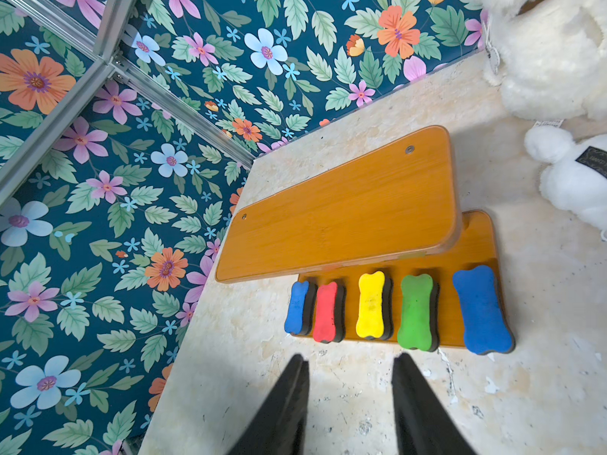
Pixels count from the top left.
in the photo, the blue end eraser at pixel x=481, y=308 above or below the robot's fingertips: above
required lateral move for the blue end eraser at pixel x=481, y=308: right
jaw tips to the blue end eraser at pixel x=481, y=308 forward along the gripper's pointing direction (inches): 4.4
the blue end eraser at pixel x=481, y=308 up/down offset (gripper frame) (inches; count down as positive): 3.1
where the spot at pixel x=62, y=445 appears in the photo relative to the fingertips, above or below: below
